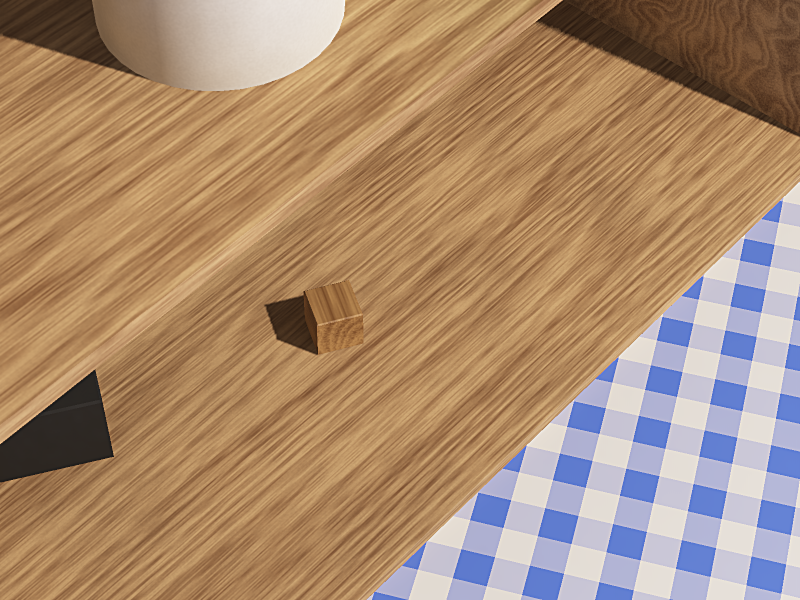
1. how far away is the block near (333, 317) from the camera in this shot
about 64.8 cm
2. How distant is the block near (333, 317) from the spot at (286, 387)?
about 3.1 cm
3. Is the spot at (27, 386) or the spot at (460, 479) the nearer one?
the spot at (27, 386)
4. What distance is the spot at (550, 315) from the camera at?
about 67.2 cm
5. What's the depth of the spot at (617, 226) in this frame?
about 70.1 cm
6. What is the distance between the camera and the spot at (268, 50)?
about 44.0 cm
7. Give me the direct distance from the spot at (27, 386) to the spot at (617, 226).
about 35.8 cm
